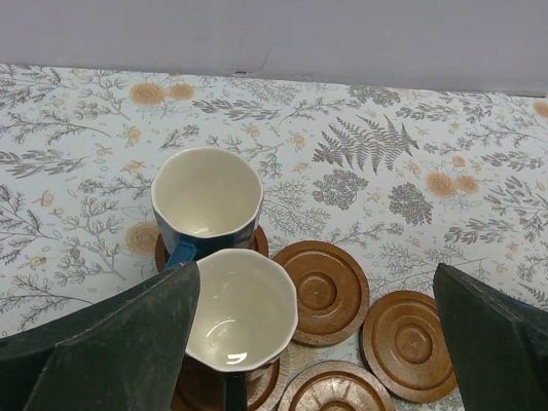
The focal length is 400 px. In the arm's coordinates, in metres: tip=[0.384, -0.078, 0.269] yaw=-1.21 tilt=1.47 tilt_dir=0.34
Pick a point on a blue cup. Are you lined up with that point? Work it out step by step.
Blue cup: at (207, 190)
Where the gripper would land if lowered straight down: (270, 365)
Offset right in the image ≈ -0.061 m
Offset up in the image ≈ 0.138 m
Image right, in the arm's axes = (cos(yaw), sin(yaw)) = (cos(-1.21), sin(-1.21)) = (0.353, -0.936)
Image up, in the arm's axes = (-sin(yaw), cos(yaw)) = (0.936, 0.353)
Move = offset right × image right + offset up × image up = -0.061 × (0.353, -0.936) + 0.138 × (0.936, 0.353) = (0.108, 0.106) m
Goal = tip + move = (0.384, -0.078) + (0.108, 0.106) = (0.492, 0.028) m
Distance to move = √(0.108² + 0.106²) = 0.151 m
Lined up (within 0.02 m)? 0.151 ≥ 0.02, so no
